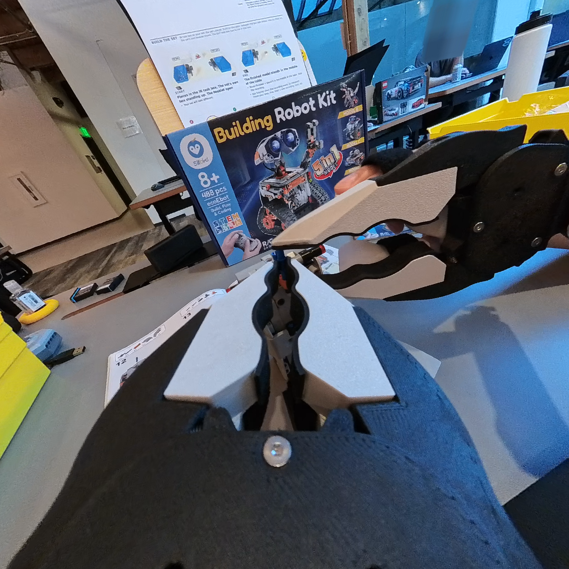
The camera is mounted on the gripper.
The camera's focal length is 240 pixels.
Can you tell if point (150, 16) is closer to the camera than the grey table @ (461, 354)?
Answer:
no
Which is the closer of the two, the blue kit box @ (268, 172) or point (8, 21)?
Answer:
The nearer one is the blue kit box @ (268, 172).
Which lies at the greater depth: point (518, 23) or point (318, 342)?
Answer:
That's point (518, 23).
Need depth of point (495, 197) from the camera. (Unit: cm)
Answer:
Its depth is about 12.6 cm.
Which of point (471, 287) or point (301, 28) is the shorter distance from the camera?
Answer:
point (471, 287)
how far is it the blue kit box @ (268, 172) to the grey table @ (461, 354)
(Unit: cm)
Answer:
35.9 cm
